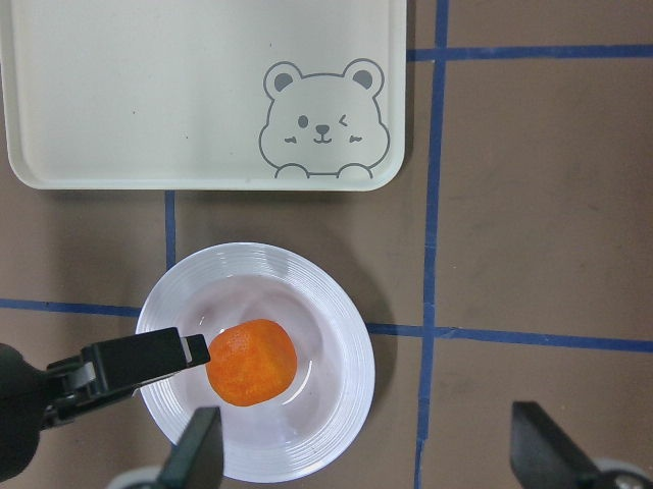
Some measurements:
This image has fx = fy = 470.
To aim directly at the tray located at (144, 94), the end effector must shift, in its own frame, up.
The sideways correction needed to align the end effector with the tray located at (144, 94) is 0.182m to the left.
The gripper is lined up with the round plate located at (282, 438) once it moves 0.056m to the left and 0.154m down.
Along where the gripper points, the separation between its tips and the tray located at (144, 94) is 0.294m.
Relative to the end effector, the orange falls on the left.
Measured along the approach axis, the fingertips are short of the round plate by 0.267m.
